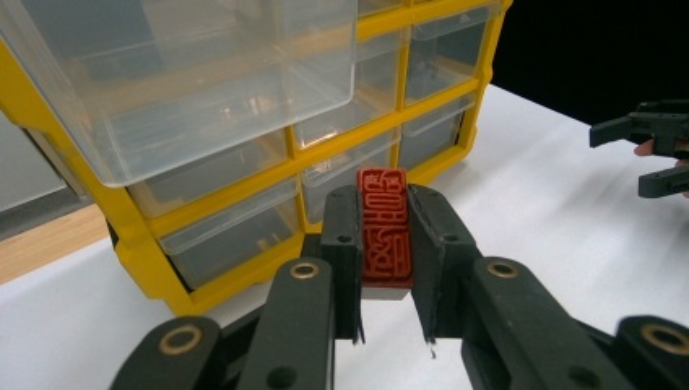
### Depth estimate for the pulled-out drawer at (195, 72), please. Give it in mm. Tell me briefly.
The camera is separated from the pulled-out drawer at (195, 72) by 126 mm.

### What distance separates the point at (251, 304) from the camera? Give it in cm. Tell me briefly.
The point at (251, 304) is at a depth of 32.9 cm.

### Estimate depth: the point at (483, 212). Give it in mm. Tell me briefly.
The point at (483, 212) is at a depth of 412 mm.

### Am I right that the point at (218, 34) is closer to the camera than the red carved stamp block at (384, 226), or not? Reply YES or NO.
NO.

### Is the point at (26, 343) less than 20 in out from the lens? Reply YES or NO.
YES.

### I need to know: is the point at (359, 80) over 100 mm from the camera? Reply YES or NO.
YES.

